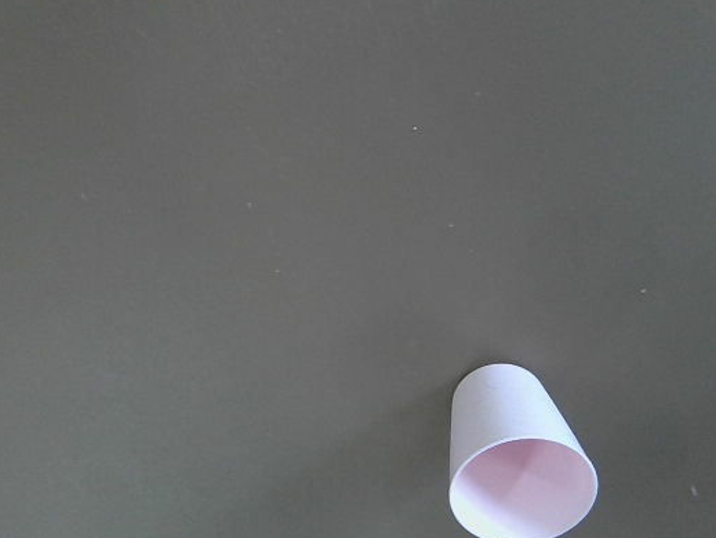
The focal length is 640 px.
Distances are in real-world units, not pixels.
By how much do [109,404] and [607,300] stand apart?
1.078 feet

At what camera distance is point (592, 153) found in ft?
1.140

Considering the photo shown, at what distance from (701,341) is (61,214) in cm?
39.1

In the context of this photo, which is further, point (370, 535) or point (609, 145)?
point (370, 535)

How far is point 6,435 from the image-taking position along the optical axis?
17.58 inches

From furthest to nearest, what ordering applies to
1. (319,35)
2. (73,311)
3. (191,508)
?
(191,508)
(73,311)
(319,35)

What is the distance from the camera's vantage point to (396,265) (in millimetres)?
380

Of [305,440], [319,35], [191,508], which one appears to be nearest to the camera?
[319,35]

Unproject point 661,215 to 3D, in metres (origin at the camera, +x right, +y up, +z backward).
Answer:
(0.169, 0.030, -0.361)

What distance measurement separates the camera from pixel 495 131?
13.56 inches

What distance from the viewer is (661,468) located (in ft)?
1.425

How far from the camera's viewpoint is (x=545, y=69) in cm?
33.0

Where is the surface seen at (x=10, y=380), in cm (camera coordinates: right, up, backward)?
(-23.4, -7.5, -42.6)

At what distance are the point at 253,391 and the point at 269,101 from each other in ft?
0.620

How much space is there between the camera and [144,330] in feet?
1.332

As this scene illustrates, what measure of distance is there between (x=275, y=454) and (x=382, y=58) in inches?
10.69

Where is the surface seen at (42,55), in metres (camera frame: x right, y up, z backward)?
(-0.167, 0.113, -0.337)

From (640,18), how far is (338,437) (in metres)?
0.306

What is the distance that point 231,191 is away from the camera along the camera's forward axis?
365mm

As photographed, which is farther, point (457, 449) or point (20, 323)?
point (20, 323)

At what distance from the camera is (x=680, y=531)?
458mm

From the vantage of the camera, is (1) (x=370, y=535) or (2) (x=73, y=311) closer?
(2) (x=73, y=311)

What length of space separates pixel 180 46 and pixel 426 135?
0.138 meters
